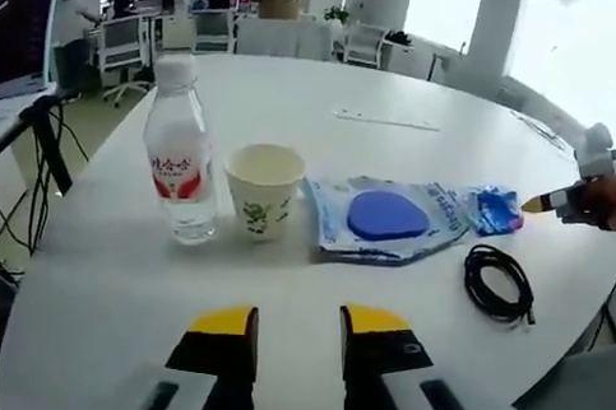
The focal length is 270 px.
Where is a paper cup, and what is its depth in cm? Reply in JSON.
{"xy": [264, 190], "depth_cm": 22.4}
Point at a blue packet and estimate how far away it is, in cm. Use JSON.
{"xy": [494, 208], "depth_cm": 35.0}
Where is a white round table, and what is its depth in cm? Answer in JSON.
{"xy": [126, 307], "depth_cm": 18.6}
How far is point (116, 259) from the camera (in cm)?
22.2
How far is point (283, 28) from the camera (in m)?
1.045
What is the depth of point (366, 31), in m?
2.826
